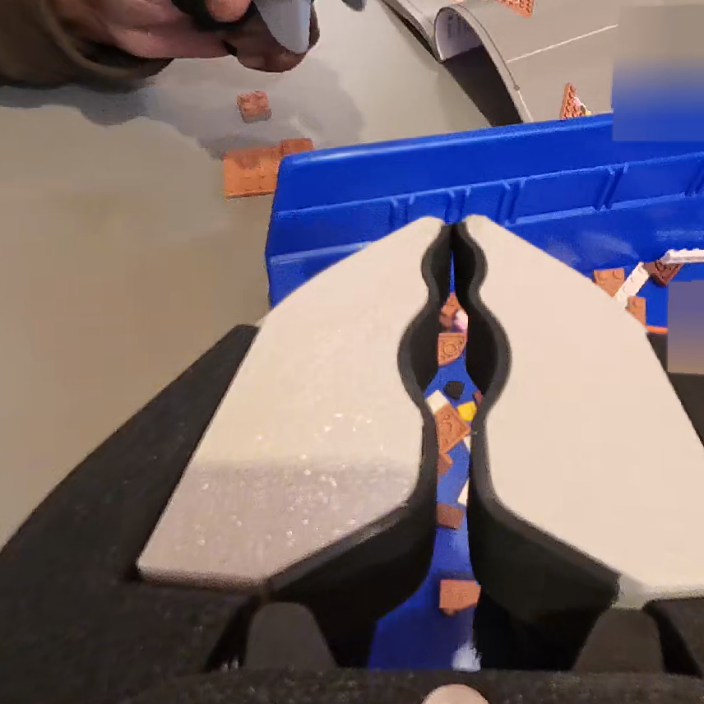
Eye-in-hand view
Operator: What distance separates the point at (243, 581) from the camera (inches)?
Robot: The depth is 2.7 inches.
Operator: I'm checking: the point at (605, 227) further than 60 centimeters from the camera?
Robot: Nope
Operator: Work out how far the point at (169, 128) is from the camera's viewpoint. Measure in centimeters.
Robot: The camera is 37.7 centimeters from the point at (169, 128).
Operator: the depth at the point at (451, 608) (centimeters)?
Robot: It's about 25.6 centimeters away.
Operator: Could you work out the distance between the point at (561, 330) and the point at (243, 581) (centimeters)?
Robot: Around 5.3 centimeters, point to point.
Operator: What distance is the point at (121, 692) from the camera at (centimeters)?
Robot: The camera is 6.3 centimeters from the point at (121, 692).
